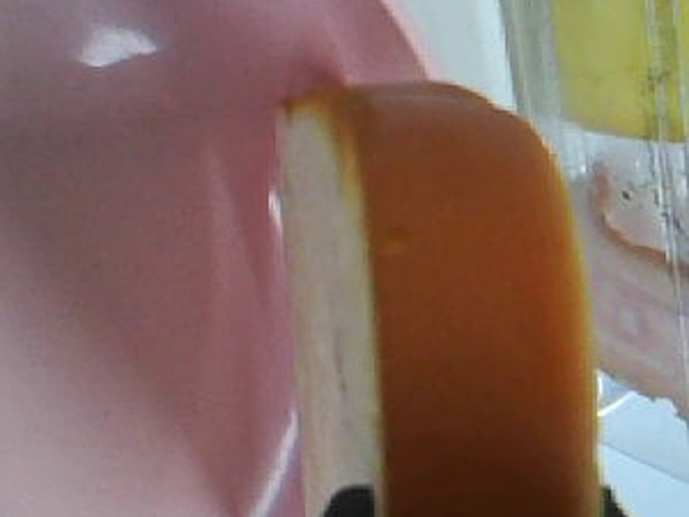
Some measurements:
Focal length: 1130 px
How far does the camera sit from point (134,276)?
It's roughly 209 mm from the lens.
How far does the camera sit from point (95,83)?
It's roughly 199 mm from the lens.
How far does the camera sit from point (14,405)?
It's roughly 199 mm from the lens.
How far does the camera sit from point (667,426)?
It's roughly 278 mm from the lens.
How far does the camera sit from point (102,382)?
It's roughly 209 mm from the lens.
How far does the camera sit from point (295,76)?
It's roughly 213 mm from the lens.
